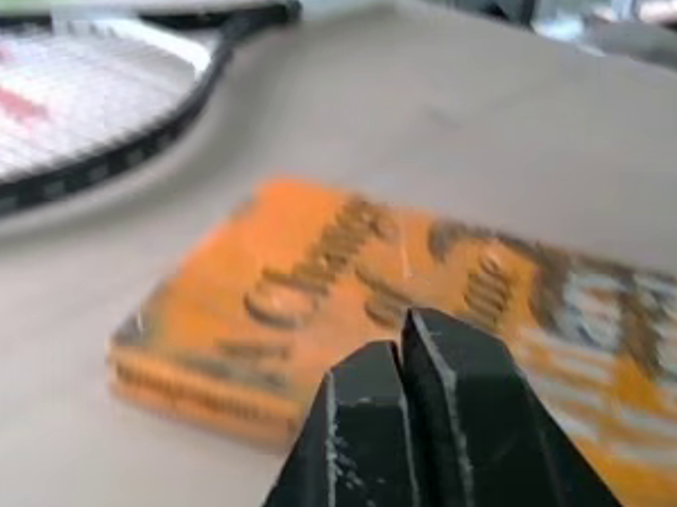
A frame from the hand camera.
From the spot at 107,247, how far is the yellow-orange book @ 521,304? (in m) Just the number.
0.182
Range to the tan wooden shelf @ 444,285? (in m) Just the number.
can't see any tan wooden shelf
